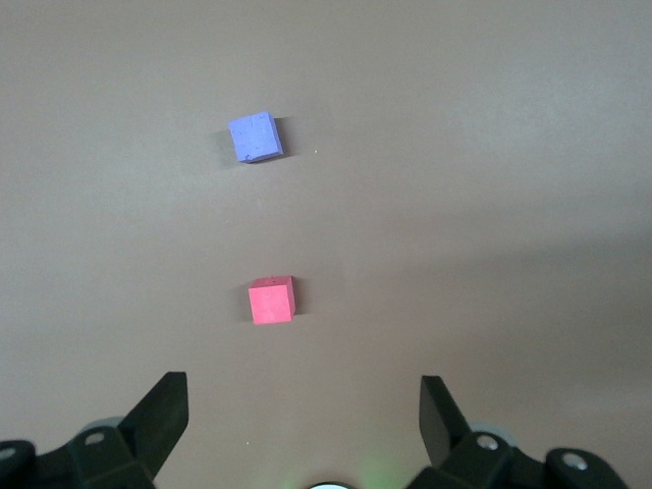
Question: Which has the larger distance to the camera, the purple cube located at 255,137 or the spot at 30,243?
Options: the spot at 30,243 | the purple cube located at 255,137
Answer: the spot at 30,243

Question: i need the depth for the red-pink cube located at 272,302
Options: 33.8 cm | 18.7 cm | 61.3 cm | 10.3 cm
Answer: 61.3 cm

Question: Please estimate how far the red-pink cube located at 272,302 lies from the purple cube located at 255,137.
Options: 24.9 cm | 39.4 cm
Answer: 24.9 cm

Question: Which of the spot at 65,454 and the spot at 308,242 is at the front, depth-wise?
Options: the spot at 308,242 | the spot at 65,454
Answer: the spot at 65,454

Question: What is the distance between the camera and the spot at 471,362?
Options: 68.6 cm | 45.4 cm
Answer: 68.6 cm

Question: How far off is the spot at 202,61 from whoever took this picture?
Options: 133.0 cm | 289.6 cm | 61.1 cm
Answer: 61.1 cm

Question: Looking at this photo, what's the depth of the spot at 563,56?
Options: 60.0 cm | 104.7 cm | 183.0 cm
Answer: 60.0 cm

